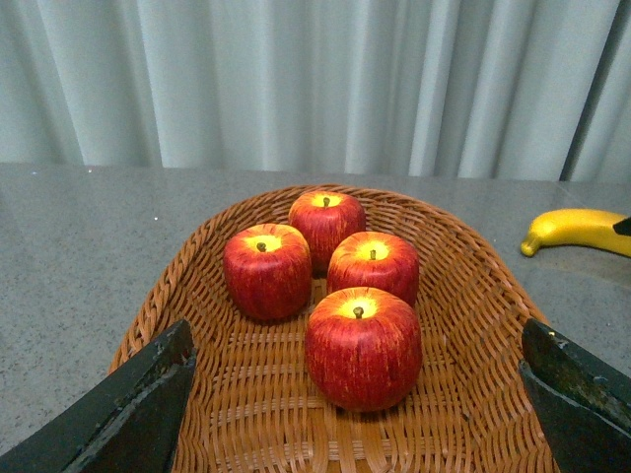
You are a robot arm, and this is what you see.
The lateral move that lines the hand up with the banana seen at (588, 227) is 0.29 m to the right.
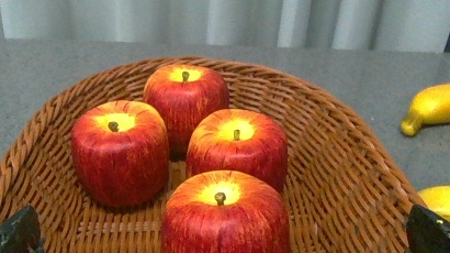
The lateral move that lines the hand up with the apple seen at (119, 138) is 0.04 m to the left.
